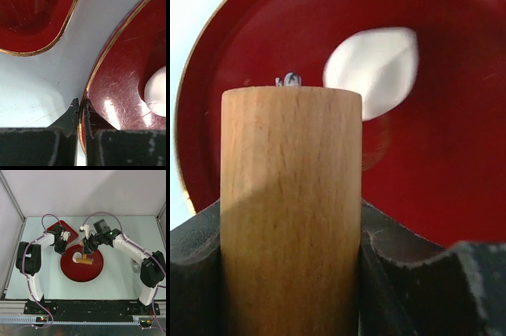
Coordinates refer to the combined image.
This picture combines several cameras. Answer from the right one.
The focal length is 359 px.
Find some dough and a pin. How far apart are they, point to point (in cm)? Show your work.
Dough: pixel (374, 70), depth ~ 27.8 cm
Pin: pixel (291, 186), depth ~ 7.5 cm
Difference in the image plane ~ 9.0 cm
Depth difference = 27.8 - 7.5 = 20.3 cm
Distance = sqrt(difference in the image plane**2 + depth difference**2) = sqrt(9.0**2 + 20.3**2) = 22.2 cm
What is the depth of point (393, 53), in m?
0.28
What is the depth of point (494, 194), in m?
0.27
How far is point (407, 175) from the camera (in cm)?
28.4
